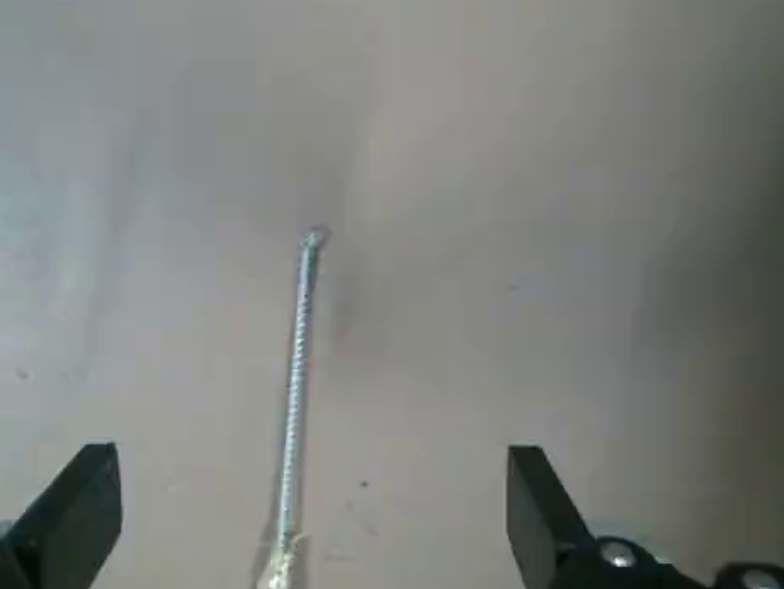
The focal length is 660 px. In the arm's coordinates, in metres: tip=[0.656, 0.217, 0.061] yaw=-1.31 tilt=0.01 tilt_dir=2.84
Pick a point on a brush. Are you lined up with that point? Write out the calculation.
Brush: pixel (296, 375)
Spot straight below the gripper: (329, 374)
Offset right in the image: about -0.009 m
Offset up in the image: about -0.001 m
Image right, in the arm's axes = (cos(yaw), sin(yaw)) = (cos(-1.31), sin(-1.31)) = (0.258, -0.966)
Image up, in the arm's axes = (-sin(yaw), cos(yaw)) = (0.966, 0.258)
Move = offset right * image right + offset up * image up = -0.009 * (0.258, -0.966) + (-0.001) * (0.966, 0.258) = (-0.003, 0.008) m
Goal = tip + move = (0.656, 0.217) + (-0.003, 0.008) = (0.653, 0.225) m
Length of the move = sqrt((-0.003)^2 + 0.008^2) = 0.009 m
Lined up (within 0.02 m)? 0.009 < 0.02, so yes
